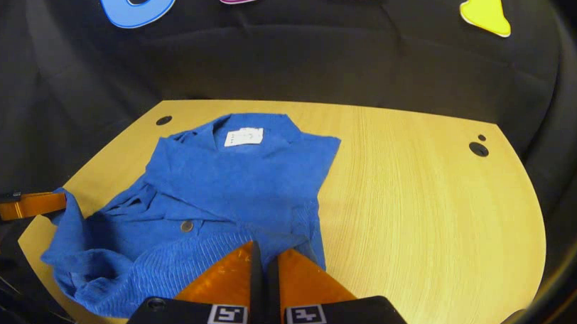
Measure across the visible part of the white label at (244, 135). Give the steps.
Real size ~ 8.5 cm
Edge pixels: (225, 138), (262, 134)
Size in pixels = sqrt((262 - 225)**2 + (138 - 134)**2) = 37 px
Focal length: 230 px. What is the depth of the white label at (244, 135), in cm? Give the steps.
Distance = focal length * real size / size in pixels = 230 * 8.5 / 37 = 52.8 cm
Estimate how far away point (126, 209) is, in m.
0.360
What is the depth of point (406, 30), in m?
0.328
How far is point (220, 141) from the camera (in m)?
0.503
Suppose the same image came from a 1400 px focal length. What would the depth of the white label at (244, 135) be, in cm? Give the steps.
Distance = focal length * real size / size in pixels = 1400 * 8.5 / 37 = 321.6 cm
